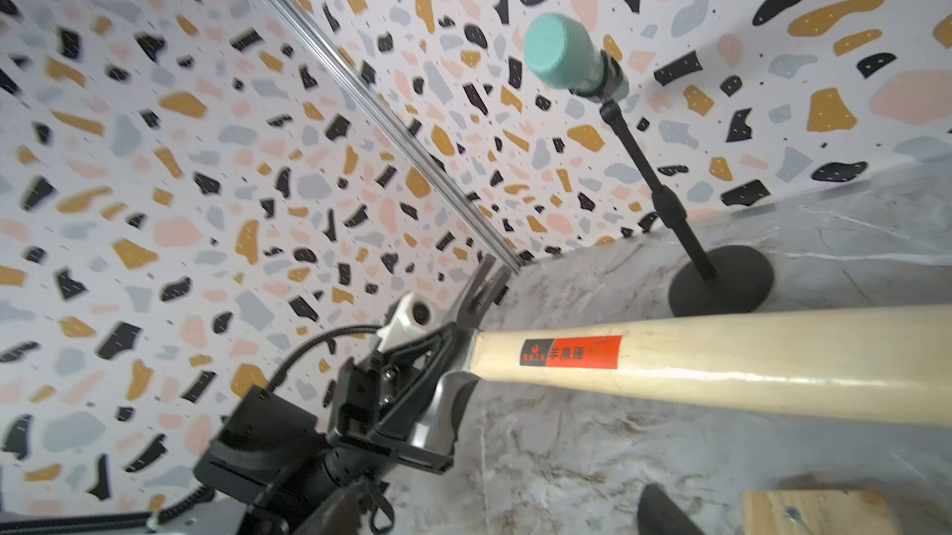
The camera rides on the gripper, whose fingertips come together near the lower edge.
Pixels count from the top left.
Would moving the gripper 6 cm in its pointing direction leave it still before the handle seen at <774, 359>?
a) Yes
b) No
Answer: b)
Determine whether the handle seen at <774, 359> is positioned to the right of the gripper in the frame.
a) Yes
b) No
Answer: a)
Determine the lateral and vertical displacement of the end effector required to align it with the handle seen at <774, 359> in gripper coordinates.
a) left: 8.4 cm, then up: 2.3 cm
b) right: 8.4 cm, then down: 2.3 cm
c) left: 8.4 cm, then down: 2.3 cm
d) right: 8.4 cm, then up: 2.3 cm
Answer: d)
